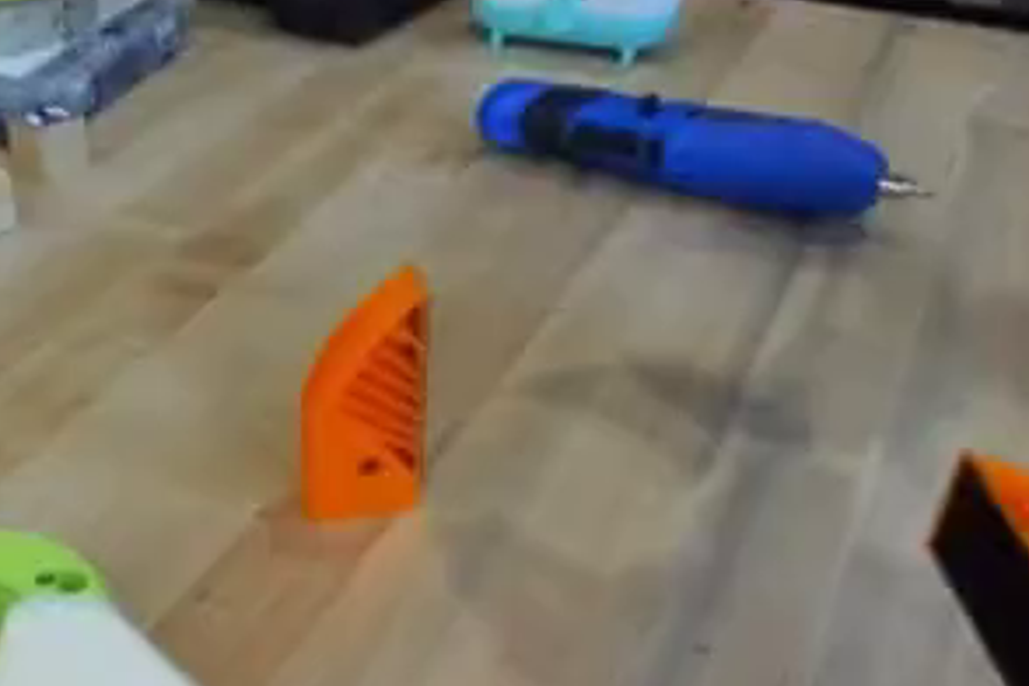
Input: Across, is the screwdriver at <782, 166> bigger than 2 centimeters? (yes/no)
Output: Yes.
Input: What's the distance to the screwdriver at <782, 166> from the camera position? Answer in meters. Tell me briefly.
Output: Measured from the camera, the screwdriver at <782, 166> is 0.607 meters away.
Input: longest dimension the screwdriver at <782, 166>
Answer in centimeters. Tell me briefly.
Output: The object referred to as the screwdriver at <782, 166> is roughly 22.3 centimeters long.
